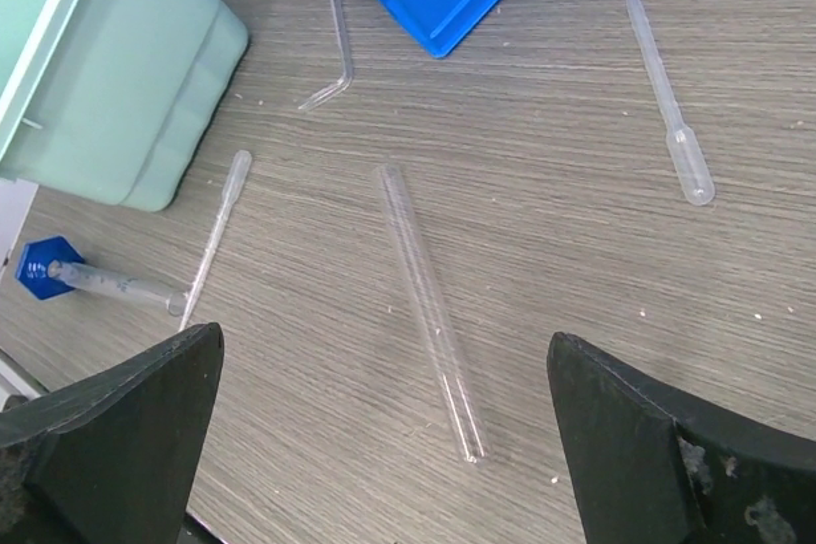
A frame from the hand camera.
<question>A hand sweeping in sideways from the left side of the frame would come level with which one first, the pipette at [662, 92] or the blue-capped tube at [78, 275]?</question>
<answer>The blue-capped tube.</answer>
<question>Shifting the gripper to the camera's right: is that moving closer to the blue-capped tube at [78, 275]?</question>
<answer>No.</answer>
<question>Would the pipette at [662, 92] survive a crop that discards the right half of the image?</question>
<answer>No.</answer>
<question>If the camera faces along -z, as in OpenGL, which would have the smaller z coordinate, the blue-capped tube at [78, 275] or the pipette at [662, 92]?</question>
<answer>The blue-capped tube.</answer>
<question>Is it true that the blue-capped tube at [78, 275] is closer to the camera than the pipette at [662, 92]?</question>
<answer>No.</answer>
